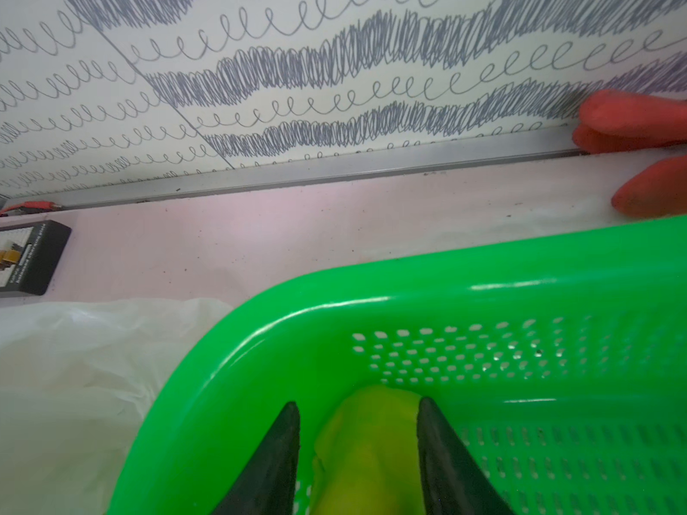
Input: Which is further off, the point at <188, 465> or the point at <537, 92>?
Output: The point at <537, 92>
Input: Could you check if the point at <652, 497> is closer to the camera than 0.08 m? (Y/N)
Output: N
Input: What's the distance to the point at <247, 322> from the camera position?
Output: 0.095 m
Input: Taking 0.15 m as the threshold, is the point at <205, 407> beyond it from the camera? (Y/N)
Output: N
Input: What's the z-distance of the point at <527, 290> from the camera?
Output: 0.075 m
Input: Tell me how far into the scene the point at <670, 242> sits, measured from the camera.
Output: 0.066 m
